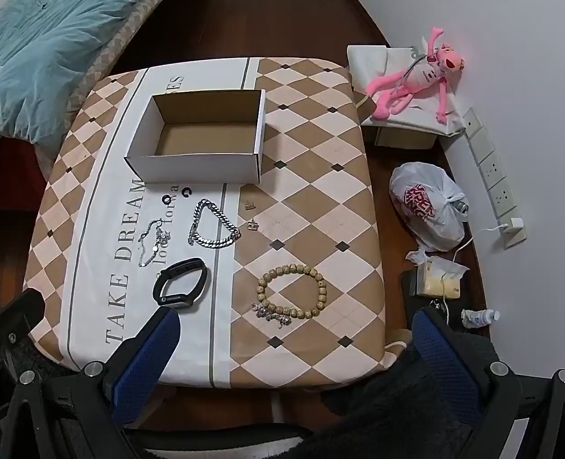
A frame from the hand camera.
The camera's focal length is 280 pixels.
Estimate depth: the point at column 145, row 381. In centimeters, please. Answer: 7.6
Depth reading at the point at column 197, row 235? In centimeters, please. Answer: 35.2
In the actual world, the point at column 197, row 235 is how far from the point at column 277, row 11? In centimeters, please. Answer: 174.8
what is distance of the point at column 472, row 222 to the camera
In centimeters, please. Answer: 74.4
